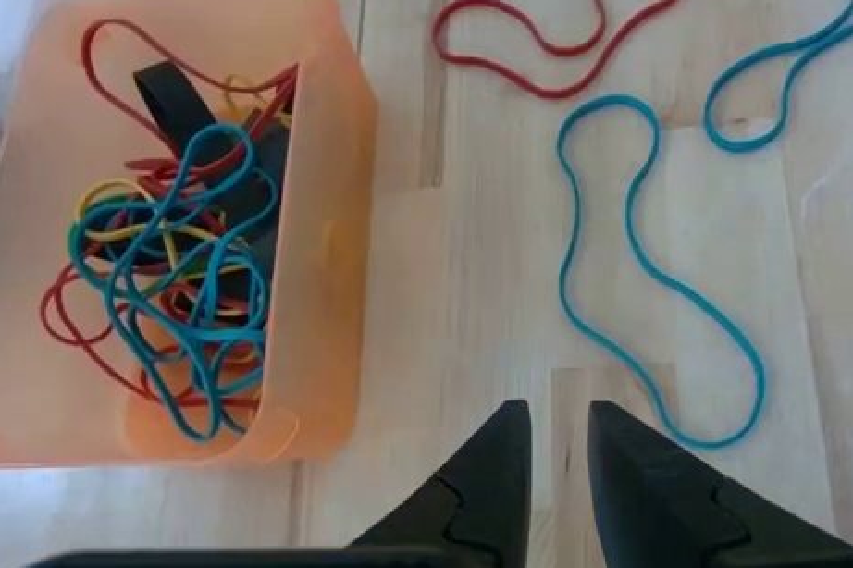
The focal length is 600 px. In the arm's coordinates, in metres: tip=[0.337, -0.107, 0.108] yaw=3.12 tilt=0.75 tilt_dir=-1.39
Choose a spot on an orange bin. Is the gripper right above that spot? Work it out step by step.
Orange bin: at (28, 409)
Where the gripper would land: (591, 487)
Gap right in the image ≈ -0.206 m
Gap up in the image ≈ 0.030 m
Image right, in the arm's axes = (cos(yaw), sin(yaw)) = (cos(3.12), sin(3.12)) = (-1.000, 0.022)
Image up, in the arm's axes = (-sin(yaw), cos(yaw)) = (-0.022, -1.000)
Move = gap right × image right + gap up × image up = -0.206 × (-1.000, 0.022) + 0.030 × (-0.022, -1.000) = (0.205, -0.035) m
Goal = tip + move = (0.337, -0.107) + (0.205, -0.035) = (0.542, -0.142) m
Length of the move = √(0.205² + (-0.035)²) = 0.208 m
Lined up (within 0.02 m)? 0.208 ≥ 0.02, so no
